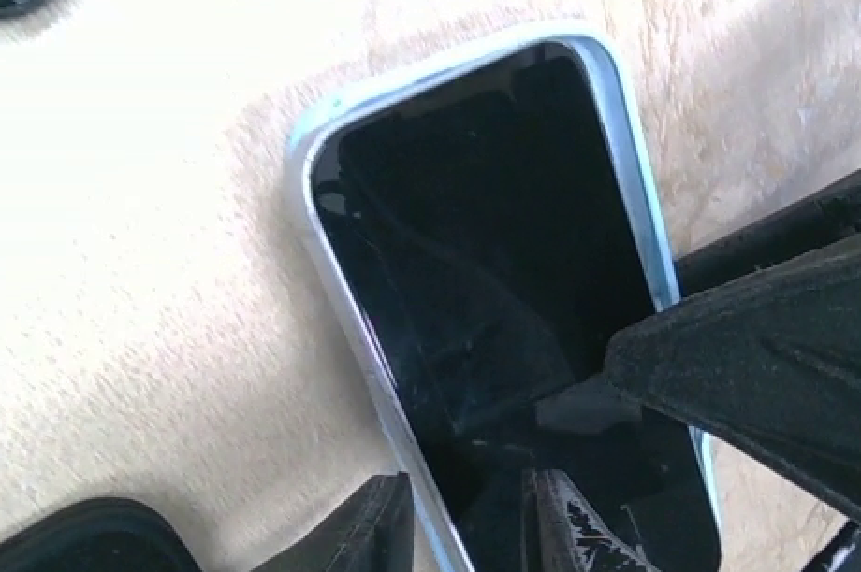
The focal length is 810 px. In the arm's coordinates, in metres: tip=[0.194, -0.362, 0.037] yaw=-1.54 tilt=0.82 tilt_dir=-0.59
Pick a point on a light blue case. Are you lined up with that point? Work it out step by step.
Light blue case: at (300, 139)
Where the gripper would land, going straight down: (443, 473)
Offset right in the picture ≈ -0.022 m
Offset up in the picture ≈ 0.063 m
Picture right, in the arm's axes = (cos(yaw), sin(yaw)) = (cos(-1.54), sin(-1.54)) = (0.031, -1.000)
Picture up, in the arm's axes = (-sin(yaw), cos(yaw)) = (1.000, 0.031)
Move = offset right × picture right + offset up × picture up = -0.022 × (0.031, -1.000) + 0.063 × (1.000, 0.031) = (0.062, 0.024) m
Target = tip + move = (0.194, -0.362) + (0.062, 0.024) = (0.256, -0.338) m
Length of the move = √(0.062² + 0.024²) = 0.066 m
Lined up (within 0.02 m)? 0.066 ≥ 0.02, so no
